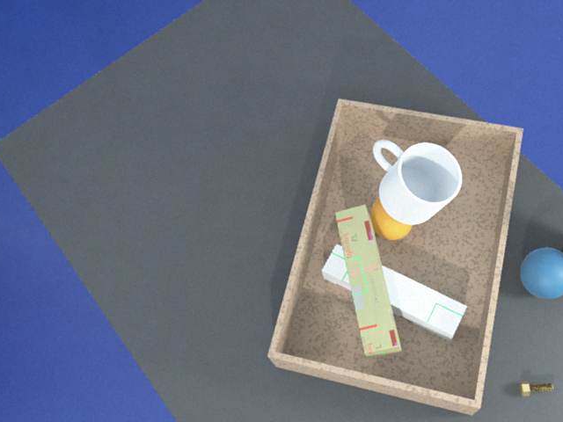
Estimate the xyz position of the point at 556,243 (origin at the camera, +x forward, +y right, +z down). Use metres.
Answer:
(0.894, 0.379, 0.046)

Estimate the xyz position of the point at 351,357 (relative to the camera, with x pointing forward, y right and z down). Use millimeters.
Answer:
(870, 93, 195)

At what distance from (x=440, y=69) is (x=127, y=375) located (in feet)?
3.787

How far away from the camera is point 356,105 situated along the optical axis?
0.937 m

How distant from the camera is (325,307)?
0.902m

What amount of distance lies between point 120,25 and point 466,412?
163.9 cm

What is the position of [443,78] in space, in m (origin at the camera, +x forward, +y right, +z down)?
(1.800, 0.449, -0.366)

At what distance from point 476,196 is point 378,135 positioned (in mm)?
173

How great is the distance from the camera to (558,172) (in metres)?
1.646

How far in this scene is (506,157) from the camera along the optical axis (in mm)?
951

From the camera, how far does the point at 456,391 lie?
0.834m

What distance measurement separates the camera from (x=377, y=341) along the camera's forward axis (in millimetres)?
798

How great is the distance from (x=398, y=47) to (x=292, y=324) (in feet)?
1.578

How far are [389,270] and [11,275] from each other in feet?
4.017

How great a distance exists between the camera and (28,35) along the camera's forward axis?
2.066 m

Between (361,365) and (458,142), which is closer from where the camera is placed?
(361,365)

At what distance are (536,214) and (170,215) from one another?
53.2 cm

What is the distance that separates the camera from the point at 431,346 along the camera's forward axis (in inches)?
33.89

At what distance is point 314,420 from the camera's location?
33.41 inches
